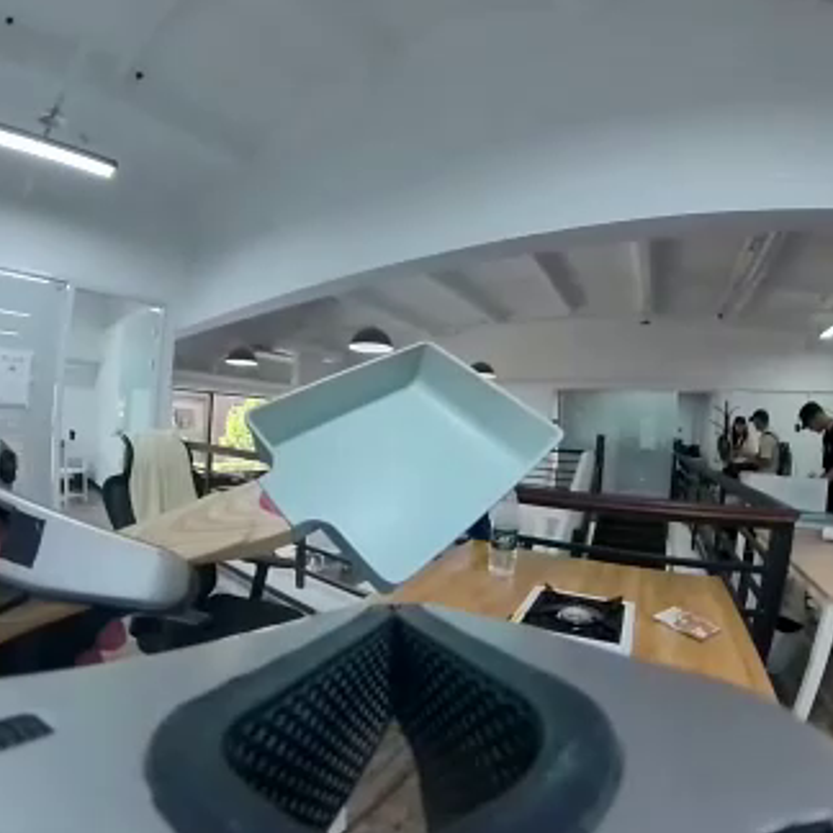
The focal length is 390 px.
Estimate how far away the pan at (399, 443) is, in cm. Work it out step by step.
Real size ≈ 15.8 cm
Opposite edges: (335, 376), (466, 527)
Apparent size = √((466 − 335)² + (527 − 376)²) = 200 px
Distance = focal length × real size / apparent size = 390 × 15.8 / 200 = 30.8 cm
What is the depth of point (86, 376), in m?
3.238
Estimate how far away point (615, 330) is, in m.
6.192
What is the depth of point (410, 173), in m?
2.075
